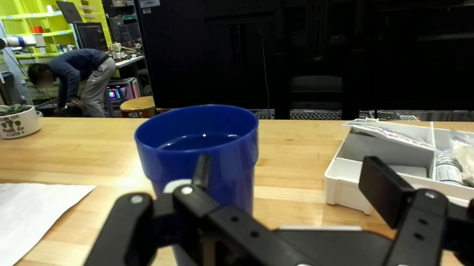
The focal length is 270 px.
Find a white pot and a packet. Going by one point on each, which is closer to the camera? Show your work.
White pot: at (18, 126), depth ≈ 63.4 cm
Packet: at (392, 136), depth ≈ 33.4 cm
Depths: 33.4 < 63.4
Closer to the camera: packet
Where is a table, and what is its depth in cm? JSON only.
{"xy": [92, 155], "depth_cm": 51.7}
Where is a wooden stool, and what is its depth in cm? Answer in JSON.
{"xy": [137, 105], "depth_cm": 205.3}
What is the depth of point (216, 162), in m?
0.16
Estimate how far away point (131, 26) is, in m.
5.03
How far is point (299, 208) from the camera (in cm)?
33.4
